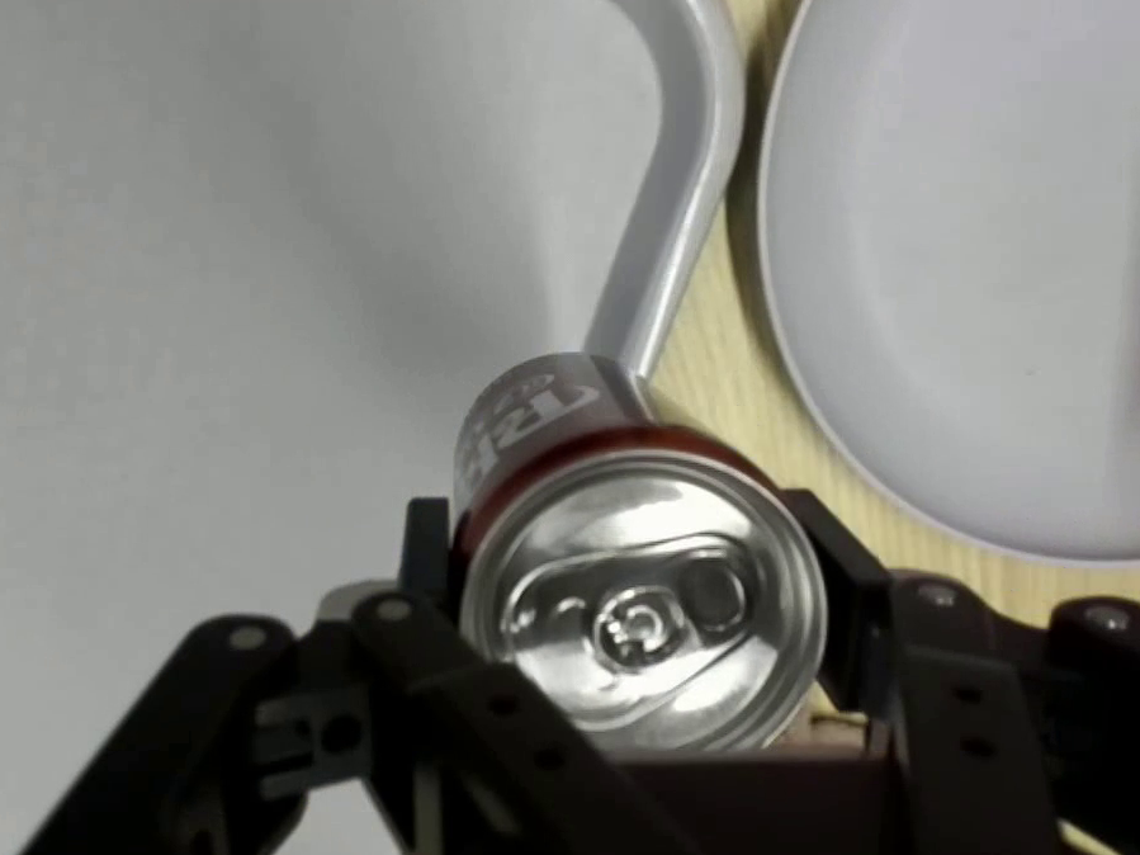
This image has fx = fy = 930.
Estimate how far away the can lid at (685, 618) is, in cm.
14.2
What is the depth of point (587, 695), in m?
0.143
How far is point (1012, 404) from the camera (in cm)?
30.9
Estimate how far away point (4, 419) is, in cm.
30.4
